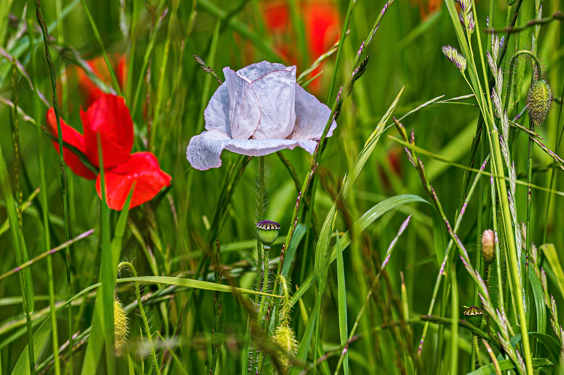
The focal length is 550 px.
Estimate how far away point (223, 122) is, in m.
0.267
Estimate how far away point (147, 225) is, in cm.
33.5
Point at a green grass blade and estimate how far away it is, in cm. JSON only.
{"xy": [193, 285], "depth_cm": 22.7}
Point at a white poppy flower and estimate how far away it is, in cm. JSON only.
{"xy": [258, 115], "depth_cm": 23.9}
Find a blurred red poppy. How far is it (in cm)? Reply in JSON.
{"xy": [113, 152], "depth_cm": 31.5}
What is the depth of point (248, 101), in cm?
23.9
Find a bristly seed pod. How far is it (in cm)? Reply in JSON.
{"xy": [120, 326], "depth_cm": 21.9}
